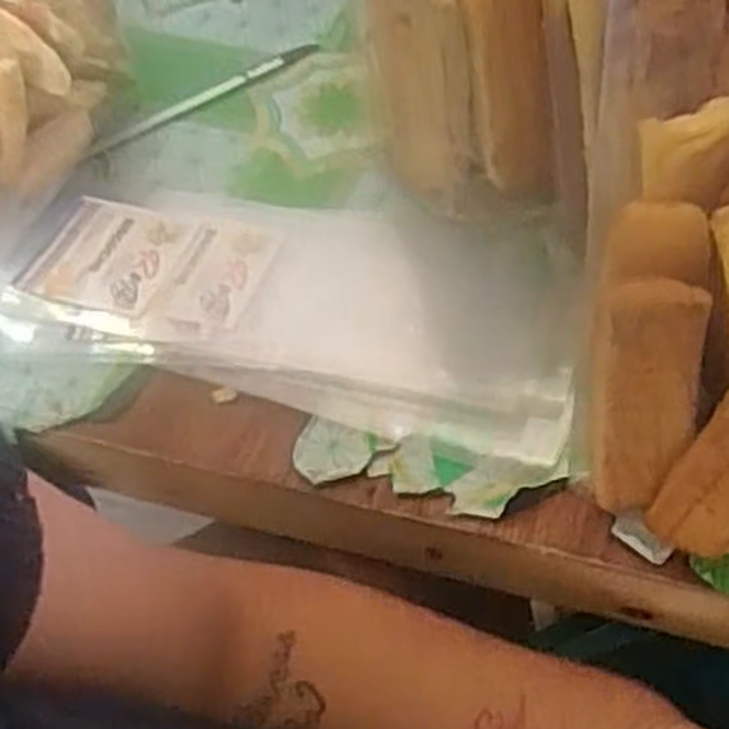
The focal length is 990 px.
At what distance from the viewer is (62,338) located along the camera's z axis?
526 millimetres

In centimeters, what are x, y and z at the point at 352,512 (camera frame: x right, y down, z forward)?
(-0.4, 6.8, 44.9)

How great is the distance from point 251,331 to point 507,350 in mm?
126

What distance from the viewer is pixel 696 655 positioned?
554 mm

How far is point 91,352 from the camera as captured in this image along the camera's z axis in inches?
20.34

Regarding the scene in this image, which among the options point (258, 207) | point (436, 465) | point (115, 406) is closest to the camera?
point (436, 465)

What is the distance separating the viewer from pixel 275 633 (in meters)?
0.365

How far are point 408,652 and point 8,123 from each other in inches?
13.50

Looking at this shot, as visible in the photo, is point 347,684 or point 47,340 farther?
point 47,340

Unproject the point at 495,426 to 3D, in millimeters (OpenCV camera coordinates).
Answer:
(61, 29, 448)

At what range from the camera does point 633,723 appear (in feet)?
1.259

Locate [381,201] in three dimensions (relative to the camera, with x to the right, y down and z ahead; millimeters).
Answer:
(12, -85, 555)

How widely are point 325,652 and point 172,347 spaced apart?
19.5cm

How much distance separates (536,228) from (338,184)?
0.115m

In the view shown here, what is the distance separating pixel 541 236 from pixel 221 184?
18.2 centimetres

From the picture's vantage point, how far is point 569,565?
1.361ft

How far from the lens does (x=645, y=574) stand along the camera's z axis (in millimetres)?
399

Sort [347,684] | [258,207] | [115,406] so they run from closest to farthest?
[347,684] → [115,406] → [258,207]

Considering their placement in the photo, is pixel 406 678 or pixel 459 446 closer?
pixel 406 678

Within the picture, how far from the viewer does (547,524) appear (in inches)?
16.39

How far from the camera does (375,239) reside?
53.7 centimetres

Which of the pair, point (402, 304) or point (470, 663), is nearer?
point (470, 663)

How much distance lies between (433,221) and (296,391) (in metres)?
0.127
